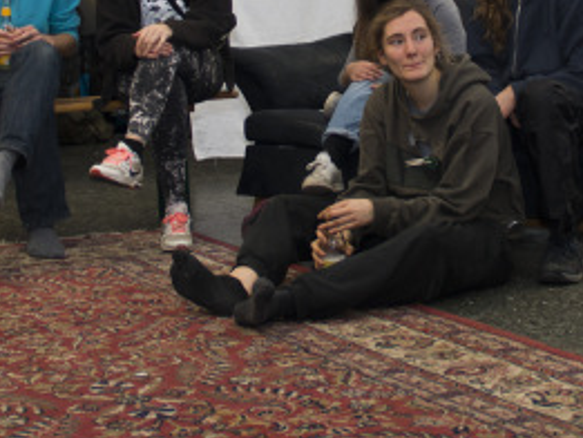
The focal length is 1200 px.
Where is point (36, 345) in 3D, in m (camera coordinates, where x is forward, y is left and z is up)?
(2.65, 0.57, -0.28)

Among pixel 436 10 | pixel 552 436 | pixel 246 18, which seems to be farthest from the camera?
pixel 246 18

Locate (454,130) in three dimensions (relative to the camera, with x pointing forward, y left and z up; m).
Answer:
(3.16, -0.42, 0.23)

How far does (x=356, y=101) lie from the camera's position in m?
3.83

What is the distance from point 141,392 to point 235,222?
2.18 metres

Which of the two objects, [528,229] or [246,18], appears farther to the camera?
[246,18]

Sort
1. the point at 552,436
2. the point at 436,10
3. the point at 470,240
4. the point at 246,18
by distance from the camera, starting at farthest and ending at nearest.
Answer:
the point at 246,18 → the point at 436,10 → the point at 470,240 → the point at 552,436

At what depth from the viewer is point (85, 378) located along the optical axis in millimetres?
2377

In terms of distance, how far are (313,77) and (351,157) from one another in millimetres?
782

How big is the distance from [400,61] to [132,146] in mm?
950

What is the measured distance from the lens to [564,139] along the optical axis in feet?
11.2

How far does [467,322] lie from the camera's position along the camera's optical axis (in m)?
2.85

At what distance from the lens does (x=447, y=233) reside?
2997 mm

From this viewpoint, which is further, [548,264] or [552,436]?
[548,264]

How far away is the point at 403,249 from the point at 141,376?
31.4 inches

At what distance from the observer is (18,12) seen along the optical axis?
393cm

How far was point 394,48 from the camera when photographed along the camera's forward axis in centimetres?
320

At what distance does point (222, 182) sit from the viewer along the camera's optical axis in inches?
219

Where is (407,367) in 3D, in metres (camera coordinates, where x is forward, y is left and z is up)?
(2.45, -0.23, -0.29)

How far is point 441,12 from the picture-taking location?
4.04m

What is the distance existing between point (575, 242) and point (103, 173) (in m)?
1.35

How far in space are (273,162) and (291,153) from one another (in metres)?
0.10
